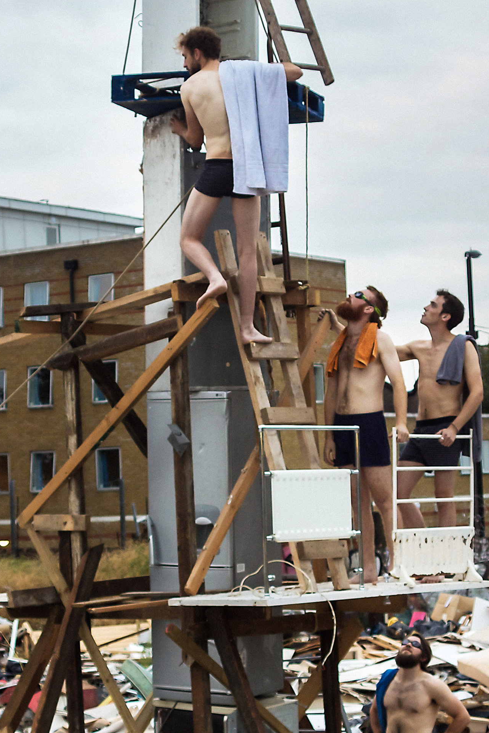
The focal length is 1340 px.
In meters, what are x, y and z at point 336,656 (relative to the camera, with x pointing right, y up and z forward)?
(0.68, -2.12, 9.81)

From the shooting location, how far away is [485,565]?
25707 millimetres

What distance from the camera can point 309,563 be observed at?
8.74 m

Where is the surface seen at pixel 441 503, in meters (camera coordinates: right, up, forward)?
(1.45, -1.01, 9.93)

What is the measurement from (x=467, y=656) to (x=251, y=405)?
8.57 meters

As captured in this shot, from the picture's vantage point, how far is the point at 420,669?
35.3 feet

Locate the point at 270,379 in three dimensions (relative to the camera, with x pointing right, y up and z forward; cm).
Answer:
(20, -10, 1012)

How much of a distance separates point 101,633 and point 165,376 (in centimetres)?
1104

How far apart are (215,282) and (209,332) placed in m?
1.24

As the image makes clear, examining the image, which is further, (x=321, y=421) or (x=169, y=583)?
(x=321, y=421)

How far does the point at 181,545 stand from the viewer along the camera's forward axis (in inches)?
354

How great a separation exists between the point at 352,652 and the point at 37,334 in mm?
11641

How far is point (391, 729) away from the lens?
417 inches

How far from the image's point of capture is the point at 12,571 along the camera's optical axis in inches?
1051

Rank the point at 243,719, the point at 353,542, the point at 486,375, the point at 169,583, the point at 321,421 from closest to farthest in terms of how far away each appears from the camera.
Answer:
the point at 243,719 → the point at 169,583 → the point at 321,421 → the point at 353,542 → the point at 486,375

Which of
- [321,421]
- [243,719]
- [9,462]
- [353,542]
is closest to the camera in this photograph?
[243,719]

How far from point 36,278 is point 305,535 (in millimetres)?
32697

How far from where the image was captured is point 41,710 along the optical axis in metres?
9.65

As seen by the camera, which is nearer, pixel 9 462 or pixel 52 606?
pixel 52 606

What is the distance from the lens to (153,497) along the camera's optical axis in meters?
10.5

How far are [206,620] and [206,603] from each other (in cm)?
54

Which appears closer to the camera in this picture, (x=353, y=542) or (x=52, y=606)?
(x=52, y=606)

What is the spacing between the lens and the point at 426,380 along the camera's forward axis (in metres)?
10.1
